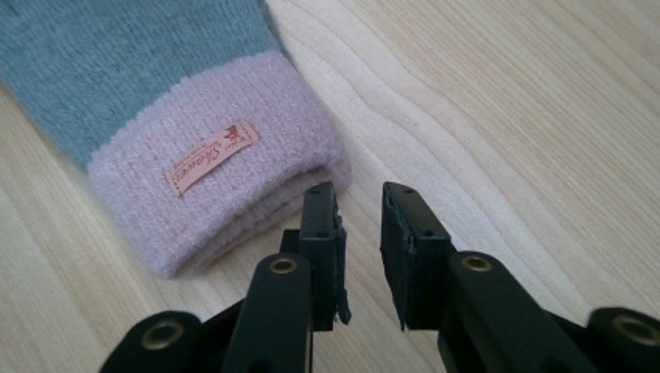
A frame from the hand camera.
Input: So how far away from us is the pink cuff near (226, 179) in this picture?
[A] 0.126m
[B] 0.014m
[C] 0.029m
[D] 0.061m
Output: A
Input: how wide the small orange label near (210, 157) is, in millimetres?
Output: 11mm.
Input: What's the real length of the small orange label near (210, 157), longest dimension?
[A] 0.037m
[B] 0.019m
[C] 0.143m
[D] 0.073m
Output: A
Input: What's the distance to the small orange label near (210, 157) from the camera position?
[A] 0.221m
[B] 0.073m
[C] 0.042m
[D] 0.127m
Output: D
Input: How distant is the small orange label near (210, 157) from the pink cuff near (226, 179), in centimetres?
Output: 1.0cm.
